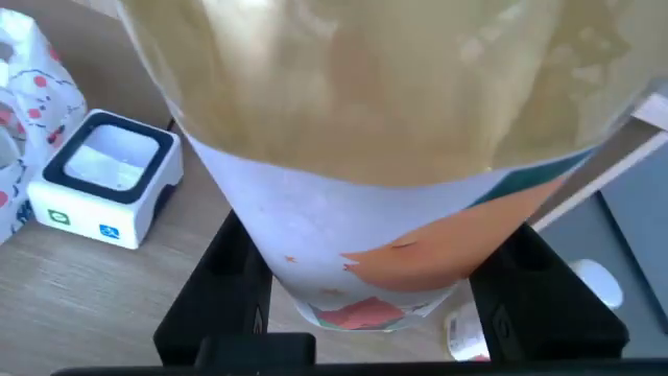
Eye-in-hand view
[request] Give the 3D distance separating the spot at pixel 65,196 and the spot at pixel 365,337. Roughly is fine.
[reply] It's about 13 inches.
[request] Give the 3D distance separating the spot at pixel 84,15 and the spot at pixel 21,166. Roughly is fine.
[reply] It's about 14 inches.
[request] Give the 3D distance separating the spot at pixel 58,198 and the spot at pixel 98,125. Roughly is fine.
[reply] It's about 3 inches.
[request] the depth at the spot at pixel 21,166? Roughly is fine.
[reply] The spot at pixel 21,166 sits about 12 inches away.
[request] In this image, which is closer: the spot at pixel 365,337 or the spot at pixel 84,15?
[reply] I'd say the spot at pixel 365,337.
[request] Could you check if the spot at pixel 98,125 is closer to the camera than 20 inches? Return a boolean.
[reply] True
